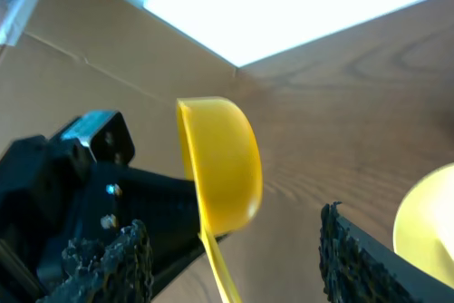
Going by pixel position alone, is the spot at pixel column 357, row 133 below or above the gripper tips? Above.
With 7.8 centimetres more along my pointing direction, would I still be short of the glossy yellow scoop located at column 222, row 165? No.
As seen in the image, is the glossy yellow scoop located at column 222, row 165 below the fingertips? No.
